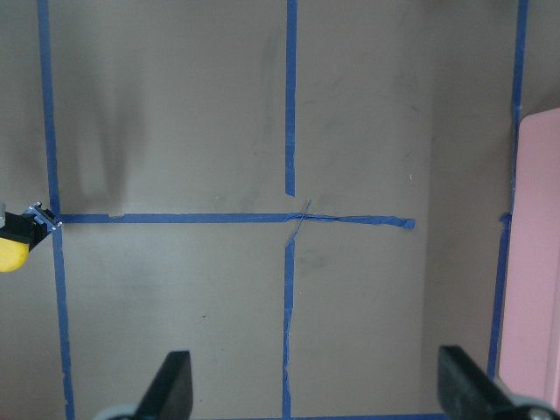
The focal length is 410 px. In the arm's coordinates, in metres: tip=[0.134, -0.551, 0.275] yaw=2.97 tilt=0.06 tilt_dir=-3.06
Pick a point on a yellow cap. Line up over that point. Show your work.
Yellow cap: at (14, 253)
Going straight down, the gripper lands at: (280, 243)
Offset right in the image: about -0.228 m
Offset up in the image: about 0.012 m (measured in the arm's xy plane; from this camera angle, the point appears below the landing spot)
Image right, in the arm's axes = (cos(yaw), sin(yaw)) = (cos(2.97), sin(2.97)) = (-0.985, 0.171)
Image up, in the arm's axes = (-sin(yaw), cos(yaw)) = (-0.171, -0.985)
Move = offset right * image right + offset up * image up = -0.228 * (-0.985, 0.171) + 0.012 * (-0.171, -0.985) = (0.223, -0.051) m
Goal = tip + move = (0.134, -0.551) + (0.223, -0.051) = (0.357, -0.602) m
Distance to move = sqrt(0.223^2 + (-0.051)^2) = 0.229 m
Lined up already (within 0.02 m)? 0.229 >= 0.02, so no
